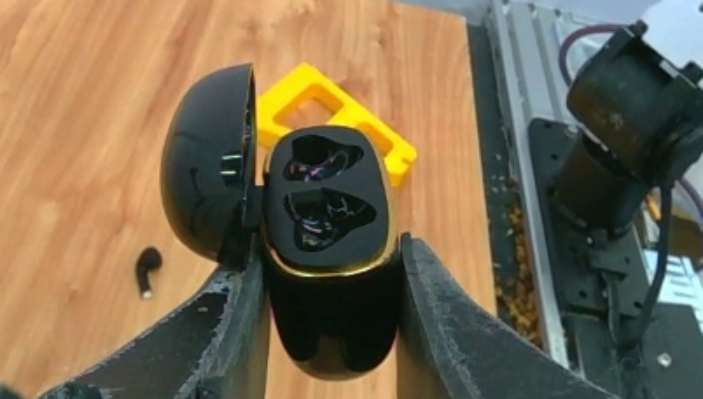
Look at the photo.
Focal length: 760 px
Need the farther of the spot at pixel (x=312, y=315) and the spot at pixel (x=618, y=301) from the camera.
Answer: spot at pixel (x=618, y=301)
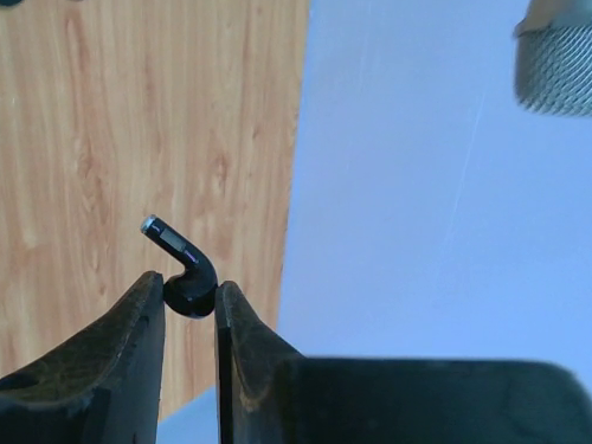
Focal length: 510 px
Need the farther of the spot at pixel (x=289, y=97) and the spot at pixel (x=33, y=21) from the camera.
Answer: spot at pixel (x=289, y=97)
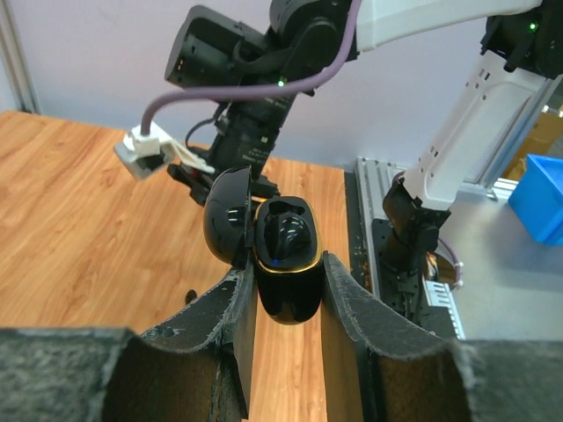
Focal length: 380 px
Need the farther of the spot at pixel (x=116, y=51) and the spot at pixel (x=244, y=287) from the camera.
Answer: spot at pixel (x=116, y=51)
